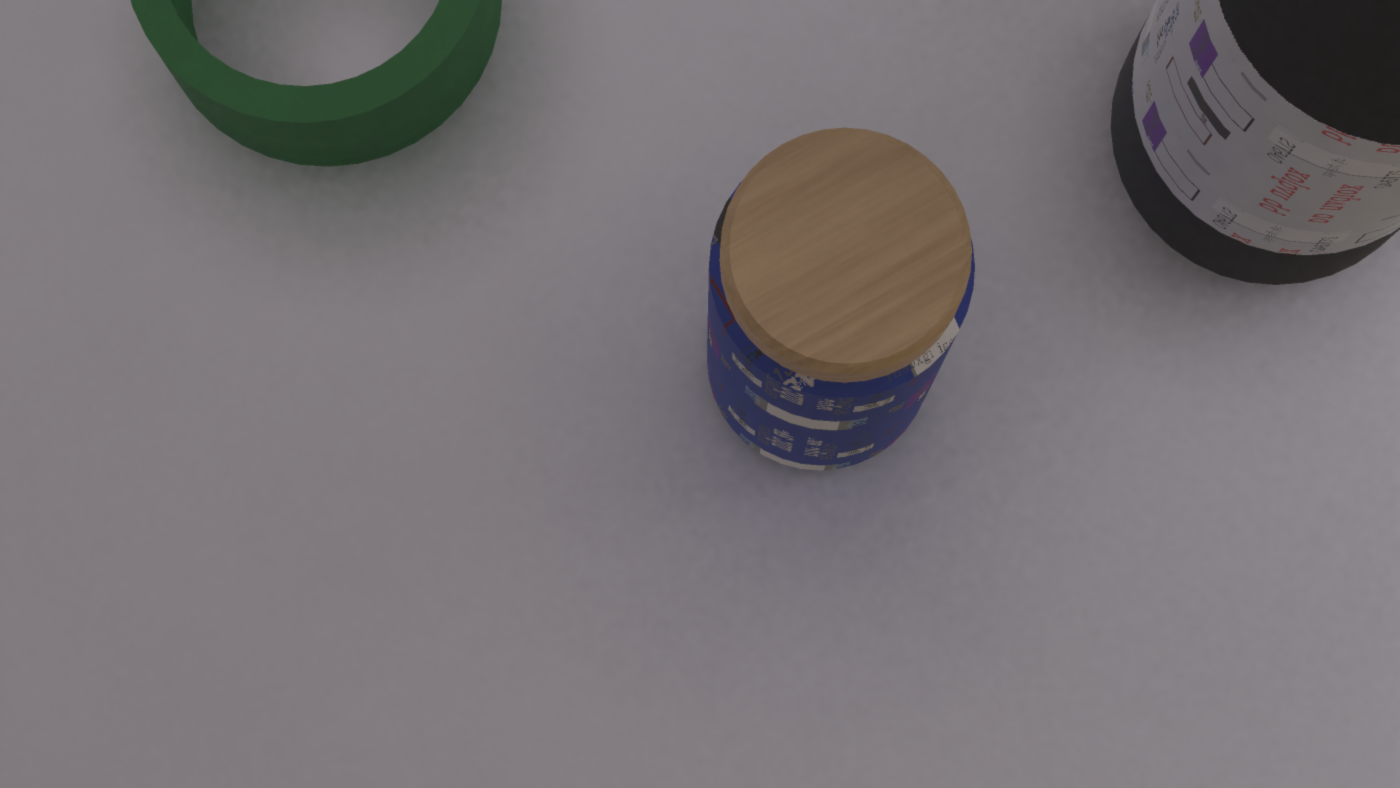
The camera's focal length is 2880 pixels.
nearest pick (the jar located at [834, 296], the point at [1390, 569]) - the jar located at [834, 296]
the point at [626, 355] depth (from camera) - 78 cm
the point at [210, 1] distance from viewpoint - 79 cm
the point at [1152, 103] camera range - 72 cm
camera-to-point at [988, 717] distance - 76 cm
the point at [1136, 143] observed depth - 75 cm
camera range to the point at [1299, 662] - 76 cm
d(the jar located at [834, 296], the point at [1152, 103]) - 14 cm
